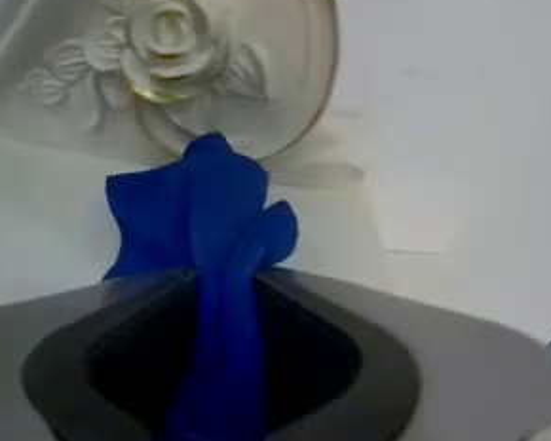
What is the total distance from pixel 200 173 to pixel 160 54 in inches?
2.46

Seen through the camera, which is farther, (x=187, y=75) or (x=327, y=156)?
(x=327, y=156)

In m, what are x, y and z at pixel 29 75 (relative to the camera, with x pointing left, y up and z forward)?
(0.170, 0.089, 0.135)

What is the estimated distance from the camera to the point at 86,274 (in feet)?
0.426

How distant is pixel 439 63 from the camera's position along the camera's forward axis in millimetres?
167

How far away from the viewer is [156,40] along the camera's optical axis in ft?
0.363

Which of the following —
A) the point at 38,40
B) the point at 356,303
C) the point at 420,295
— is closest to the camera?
the point at 356,303

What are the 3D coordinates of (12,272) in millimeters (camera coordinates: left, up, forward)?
(131, -37, 117)

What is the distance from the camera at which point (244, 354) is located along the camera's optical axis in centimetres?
10.9

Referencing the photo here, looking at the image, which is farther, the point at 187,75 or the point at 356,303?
the point at 187,75

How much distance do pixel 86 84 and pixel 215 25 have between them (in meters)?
0.099

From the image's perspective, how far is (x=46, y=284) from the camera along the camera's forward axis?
120mm

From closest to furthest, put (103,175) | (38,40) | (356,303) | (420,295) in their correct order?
(356,303), (38,40), (103,175), (420,295)

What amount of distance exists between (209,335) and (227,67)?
4.66 inches

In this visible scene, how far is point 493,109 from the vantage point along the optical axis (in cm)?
18.9

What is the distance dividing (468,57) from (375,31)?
0.072m

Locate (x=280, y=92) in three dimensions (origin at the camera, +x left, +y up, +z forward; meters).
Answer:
(-0.004, 0.063, 0.133)

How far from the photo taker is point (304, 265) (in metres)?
0.159

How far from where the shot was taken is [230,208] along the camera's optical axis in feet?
0.379

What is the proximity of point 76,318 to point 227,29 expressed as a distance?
127 millimetres

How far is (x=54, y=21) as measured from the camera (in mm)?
109

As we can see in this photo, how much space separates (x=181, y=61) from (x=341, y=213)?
129 millimetres

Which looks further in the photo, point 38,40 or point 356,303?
point 38,40
